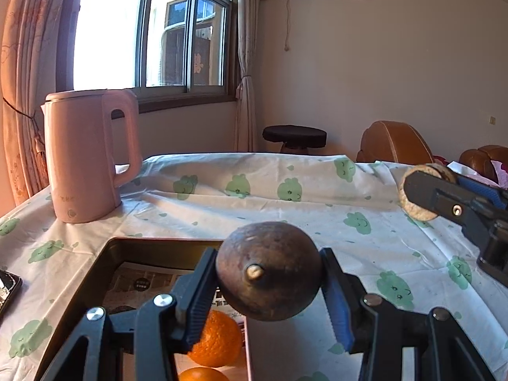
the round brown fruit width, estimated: 4.5 centimetres
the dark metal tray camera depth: 16.9 centimetres
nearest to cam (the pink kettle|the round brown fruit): the round brown fruit
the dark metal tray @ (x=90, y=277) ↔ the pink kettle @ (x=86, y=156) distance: 22.4 centimetres
